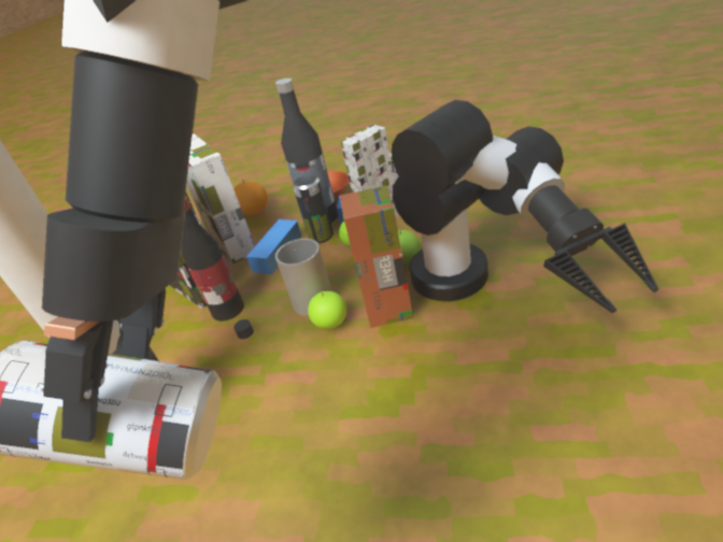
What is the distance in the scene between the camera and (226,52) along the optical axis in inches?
101.43

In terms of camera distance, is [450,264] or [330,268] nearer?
[450,264]

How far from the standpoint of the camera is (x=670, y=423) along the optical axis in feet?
2.026

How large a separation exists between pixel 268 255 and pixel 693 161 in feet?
2.931

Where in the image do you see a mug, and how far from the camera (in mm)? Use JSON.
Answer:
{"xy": [302, 274], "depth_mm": 851}

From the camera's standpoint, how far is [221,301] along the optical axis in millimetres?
911

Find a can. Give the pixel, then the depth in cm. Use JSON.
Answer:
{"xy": [130, 414], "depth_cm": 29.9}

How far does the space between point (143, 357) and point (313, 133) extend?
29.56 inches

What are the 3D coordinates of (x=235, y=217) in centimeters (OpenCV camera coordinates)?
(-24.6, -10.4, 103.3)

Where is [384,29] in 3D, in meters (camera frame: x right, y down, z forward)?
(0.107, -1.108, 2.394)

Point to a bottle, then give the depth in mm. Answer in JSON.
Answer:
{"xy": [302, 145], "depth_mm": 1018}

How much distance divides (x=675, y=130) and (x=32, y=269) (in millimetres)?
1272

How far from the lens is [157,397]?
305 millimetres

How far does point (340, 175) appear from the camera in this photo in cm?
125.1

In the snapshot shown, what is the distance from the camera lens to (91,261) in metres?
0.253

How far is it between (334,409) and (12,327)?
2.338 feet

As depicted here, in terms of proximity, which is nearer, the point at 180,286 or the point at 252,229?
the point at 180,286

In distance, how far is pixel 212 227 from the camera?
1.081m

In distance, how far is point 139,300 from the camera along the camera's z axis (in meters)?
0.286

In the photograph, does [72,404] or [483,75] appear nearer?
[72,404]
